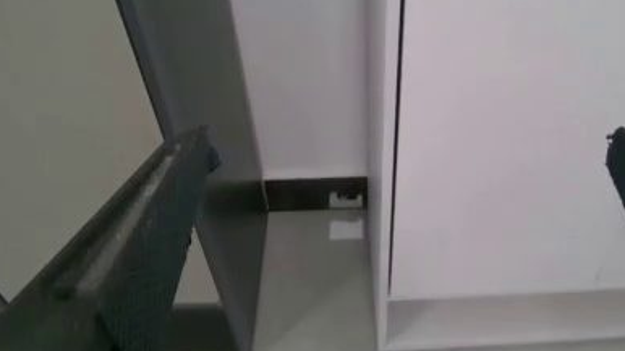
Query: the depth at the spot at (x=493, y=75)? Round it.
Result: 37 centimetres.
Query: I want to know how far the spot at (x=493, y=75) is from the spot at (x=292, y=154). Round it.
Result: 44 centimetres.
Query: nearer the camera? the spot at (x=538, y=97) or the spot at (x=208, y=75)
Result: The spot at (x=538, y=97).
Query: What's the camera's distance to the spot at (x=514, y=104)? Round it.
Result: 38 centimetres.
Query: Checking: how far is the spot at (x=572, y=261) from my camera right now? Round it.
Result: 52 centimetres.
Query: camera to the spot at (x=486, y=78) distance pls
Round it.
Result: 37 centimetres.
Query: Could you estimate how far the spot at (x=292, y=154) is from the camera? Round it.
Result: 77 centimetres.
